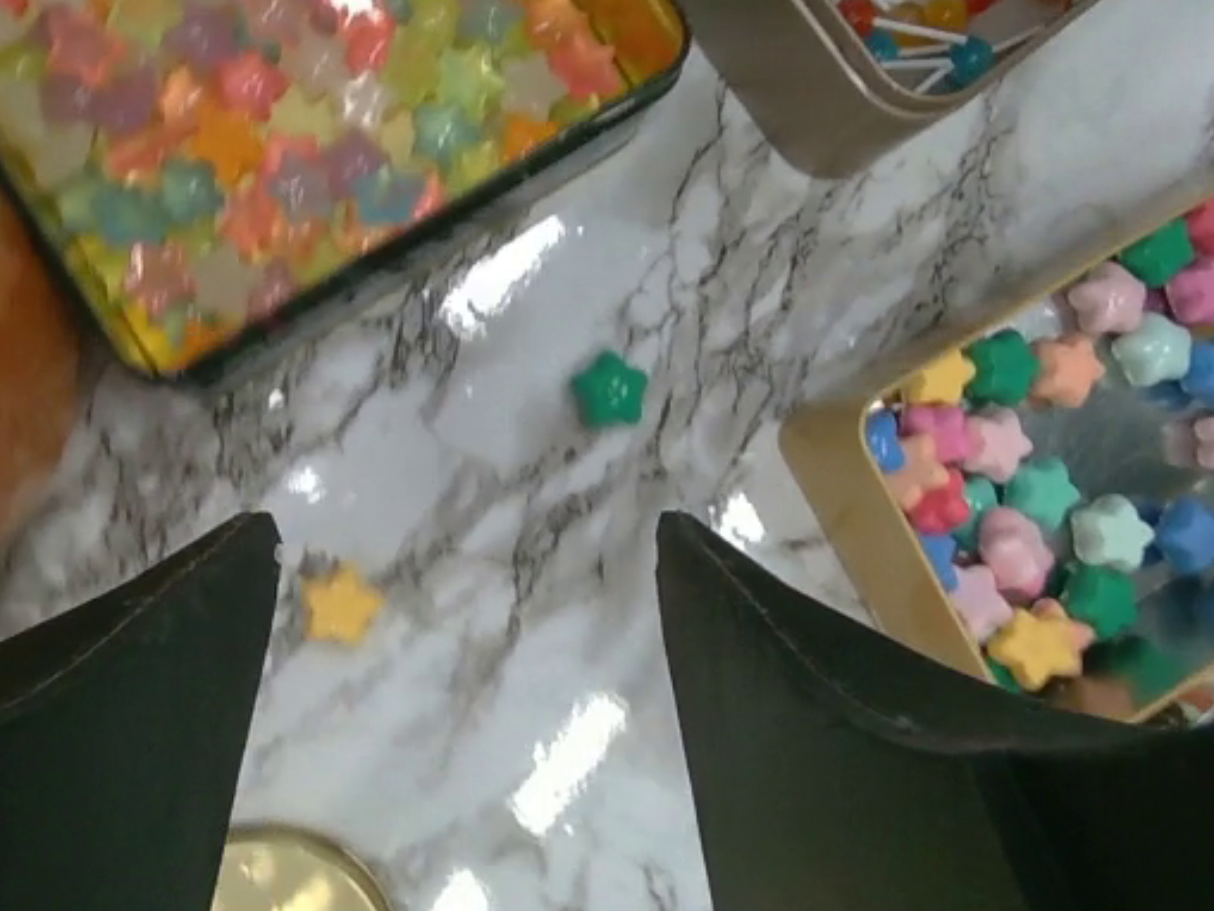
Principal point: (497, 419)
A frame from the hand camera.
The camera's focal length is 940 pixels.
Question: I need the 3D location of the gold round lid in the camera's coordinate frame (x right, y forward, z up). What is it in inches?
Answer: (-2.2, 10.2, -5.4)

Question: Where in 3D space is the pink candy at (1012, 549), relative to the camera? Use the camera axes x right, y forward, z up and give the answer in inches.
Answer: (5.9, 10.7, -1.5)

